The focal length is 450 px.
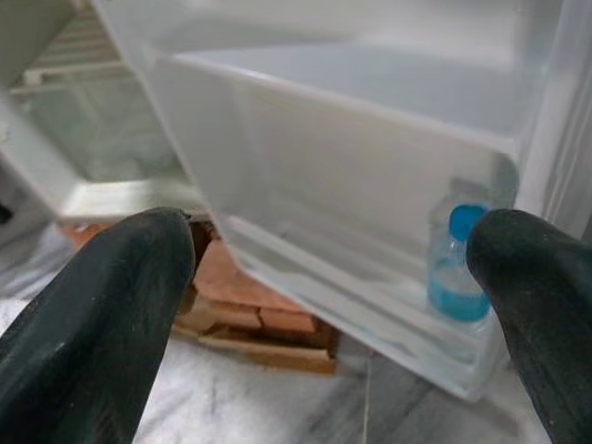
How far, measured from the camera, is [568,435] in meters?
0.072

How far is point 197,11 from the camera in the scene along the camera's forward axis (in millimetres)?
390

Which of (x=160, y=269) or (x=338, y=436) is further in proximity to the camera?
(x=338, y=436)

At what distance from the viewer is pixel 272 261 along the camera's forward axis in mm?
546

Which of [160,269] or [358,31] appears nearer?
[160,269]

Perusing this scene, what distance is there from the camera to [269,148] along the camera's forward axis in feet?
1.672

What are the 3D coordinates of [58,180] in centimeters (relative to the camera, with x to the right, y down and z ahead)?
(-43.3, -7.6, 83.4)

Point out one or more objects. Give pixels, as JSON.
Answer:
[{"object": "blue cap", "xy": [463, 221]}]

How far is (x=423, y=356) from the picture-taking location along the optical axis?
0.465 m

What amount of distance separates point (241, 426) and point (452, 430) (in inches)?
13.38

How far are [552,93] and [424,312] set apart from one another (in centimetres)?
28.1

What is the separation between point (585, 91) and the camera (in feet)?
0.620

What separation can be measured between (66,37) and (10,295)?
62.1 cm

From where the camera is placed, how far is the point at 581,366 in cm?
6.7

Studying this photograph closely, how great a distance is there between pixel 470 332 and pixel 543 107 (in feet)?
0.825

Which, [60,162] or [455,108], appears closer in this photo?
[455,108]

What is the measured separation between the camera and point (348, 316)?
20.56 inches

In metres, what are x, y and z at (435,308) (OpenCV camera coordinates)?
(0.131, 0.081, 0.424)
